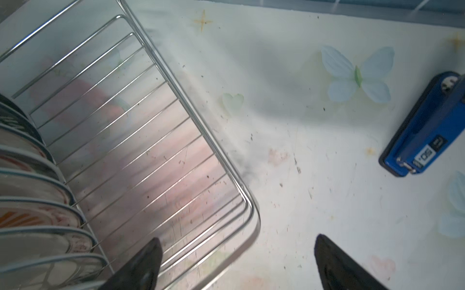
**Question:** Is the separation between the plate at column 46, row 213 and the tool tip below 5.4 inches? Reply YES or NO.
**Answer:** NO

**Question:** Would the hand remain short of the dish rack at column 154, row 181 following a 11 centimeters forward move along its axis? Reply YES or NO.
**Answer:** YES

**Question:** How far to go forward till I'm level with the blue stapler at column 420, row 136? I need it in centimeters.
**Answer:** 12.4 centimeters

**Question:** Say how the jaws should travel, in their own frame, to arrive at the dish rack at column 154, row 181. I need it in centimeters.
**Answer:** 12.2 centimeters left, 6.2 centimeters down, 14.2 centimeters forward

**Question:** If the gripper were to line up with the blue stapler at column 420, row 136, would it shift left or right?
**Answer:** right

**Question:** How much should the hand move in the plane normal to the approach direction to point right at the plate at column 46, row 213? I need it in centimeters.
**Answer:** 19.1 centimeters left, 3.8 centimeters down

